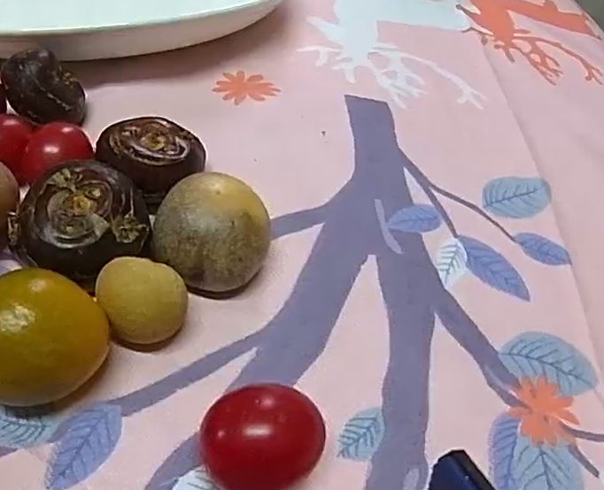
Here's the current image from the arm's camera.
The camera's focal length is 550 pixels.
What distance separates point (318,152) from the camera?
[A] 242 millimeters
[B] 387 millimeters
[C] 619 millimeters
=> [A] 242 millimeters
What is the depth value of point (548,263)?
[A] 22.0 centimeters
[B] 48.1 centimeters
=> [A] 22.0 centimeters
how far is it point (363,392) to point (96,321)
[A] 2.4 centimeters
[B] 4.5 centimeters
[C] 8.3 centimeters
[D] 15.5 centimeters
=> [C] 8.3 centimeters
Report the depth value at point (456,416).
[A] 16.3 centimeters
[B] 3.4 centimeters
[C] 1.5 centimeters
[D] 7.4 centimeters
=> [A] 16.3 centimeters
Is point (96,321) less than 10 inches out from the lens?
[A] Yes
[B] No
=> [A] Yes
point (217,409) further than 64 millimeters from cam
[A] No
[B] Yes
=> [B] Yes
